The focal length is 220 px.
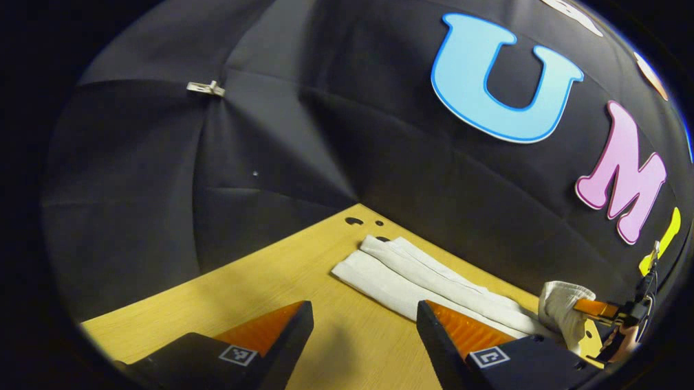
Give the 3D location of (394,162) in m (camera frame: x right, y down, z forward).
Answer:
(0.111, -0.089, 0.506)

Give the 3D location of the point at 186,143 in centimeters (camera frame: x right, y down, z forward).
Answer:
(-42.4, -15.9, 44.9)

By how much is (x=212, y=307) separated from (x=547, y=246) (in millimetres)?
665

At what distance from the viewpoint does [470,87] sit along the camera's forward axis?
0.342 metres

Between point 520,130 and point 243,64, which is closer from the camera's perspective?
point 520,130

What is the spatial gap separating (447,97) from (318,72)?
0.323 meters

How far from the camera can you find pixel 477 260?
0.493 metres

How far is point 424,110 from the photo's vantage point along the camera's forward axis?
1.354 ft

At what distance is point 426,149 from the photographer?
0.451 meters

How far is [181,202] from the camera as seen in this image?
1.663ft

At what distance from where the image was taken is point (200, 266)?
1.998 feet

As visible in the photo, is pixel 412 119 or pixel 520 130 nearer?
pixel 520 130

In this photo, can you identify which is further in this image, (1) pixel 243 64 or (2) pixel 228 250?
(2) pixel 228 250

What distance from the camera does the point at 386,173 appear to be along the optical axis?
1.749 ft

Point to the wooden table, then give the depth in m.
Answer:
(258, 283), 0.243 m

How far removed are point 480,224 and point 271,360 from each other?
52.4 centimetres

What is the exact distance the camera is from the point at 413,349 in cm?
20.9

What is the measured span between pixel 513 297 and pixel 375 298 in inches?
16.28
